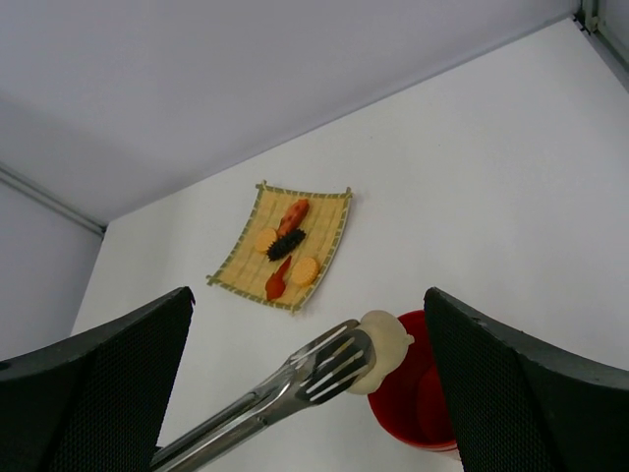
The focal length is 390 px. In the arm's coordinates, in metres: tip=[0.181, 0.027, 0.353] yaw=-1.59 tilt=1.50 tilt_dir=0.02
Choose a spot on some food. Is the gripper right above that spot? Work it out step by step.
Food: at (391, 341)
Going straight down, the gripper lands at: (470, 428)
Offset right in the image ≈ -0.004 m
Offset up in the image ≈ 0.020 m
Image right, in the arm's axes = (cos(yaw), sin(yaw)) = (cos(-1.59), sin(-1.59)) = (-0.019, -1.000)
Image up, in the arm's axes = (-sin(yaw), cos(yaw)) = (1.000, -0.019)
Move = offset right * image right + offset up * image up = -0.004 * (-0.019, -1.000) + 0.020 * (1.000, -0.019) = (0.020, 0.004) m
New position = tip + move = (0.181, 0.027) + (0.020, 0.004) = (0.201, 0.031) m
Length of the move = sqrt(0.020^2 + 0.004^2) = 0.02040 m
Lined up (within 0.02 m)? 0.02040 >= 0.02, so no
